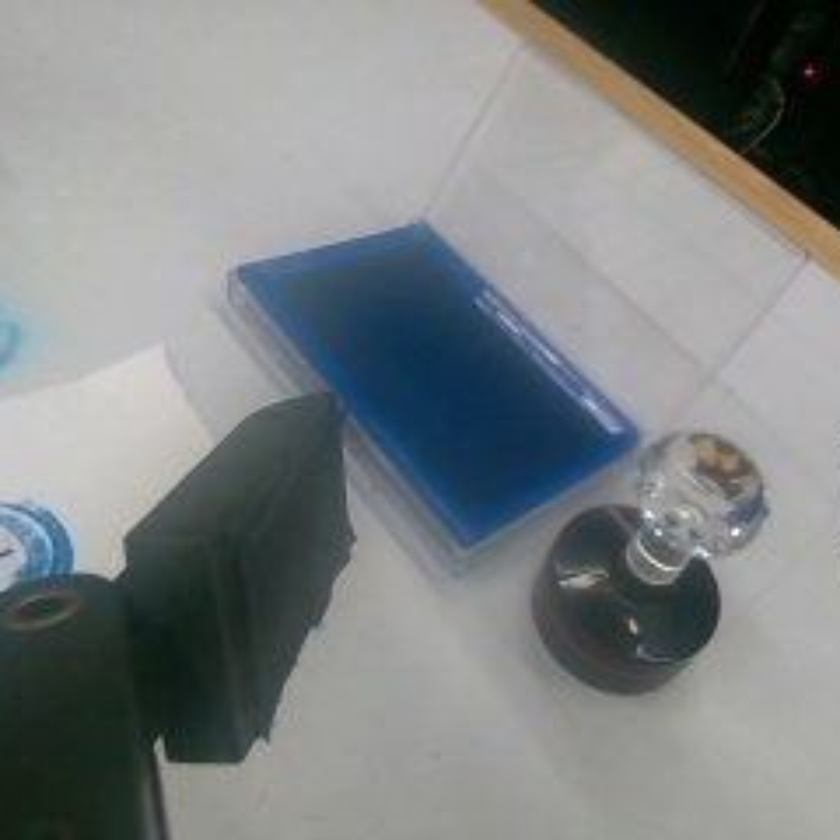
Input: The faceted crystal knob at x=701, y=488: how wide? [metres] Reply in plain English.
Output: To grasp the faceted crystal knob at x=701, y=488, the gripper must open about 0.030 meters.
